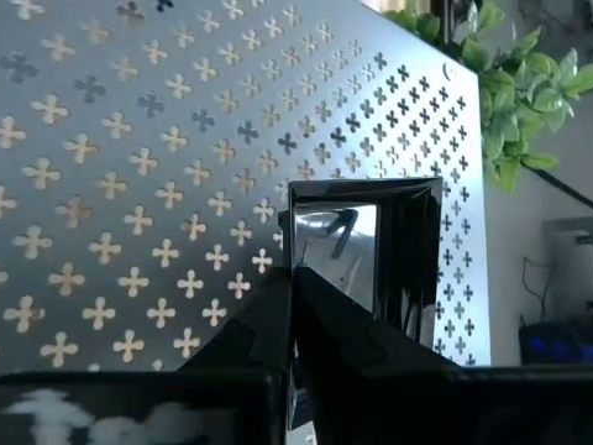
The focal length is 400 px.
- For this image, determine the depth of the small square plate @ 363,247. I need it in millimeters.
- roughly 134mm
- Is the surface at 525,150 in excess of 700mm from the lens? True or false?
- false
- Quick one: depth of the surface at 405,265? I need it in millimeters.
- roughly 136mm
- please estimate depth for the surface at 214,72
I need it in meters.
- roughly 0.123m
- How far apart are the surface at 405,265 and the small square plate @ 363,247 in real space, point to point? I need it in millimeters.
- roughly 15mm
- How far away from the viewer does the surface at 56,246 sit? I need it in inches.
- roughly 3.5in
